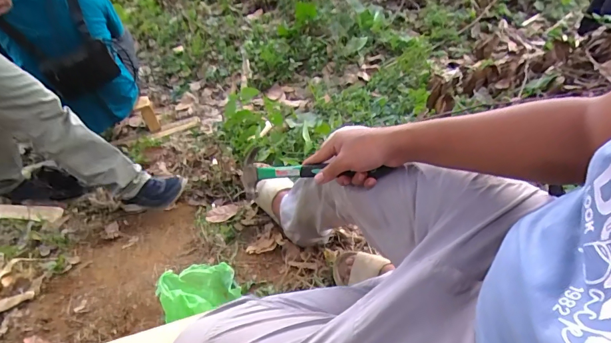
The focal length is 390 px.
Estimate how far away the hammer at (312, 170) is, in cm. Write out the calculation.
Edges: (245, 190), (394, 168)
Real size across the line of sight ≈ 25.1 cm
Size in the image = √((394 - 245)² + (190 - 168)²) = 151 px
Depth = focal length × real size / size in the image = 390 × 25.1 / 151 = 64.8 cm
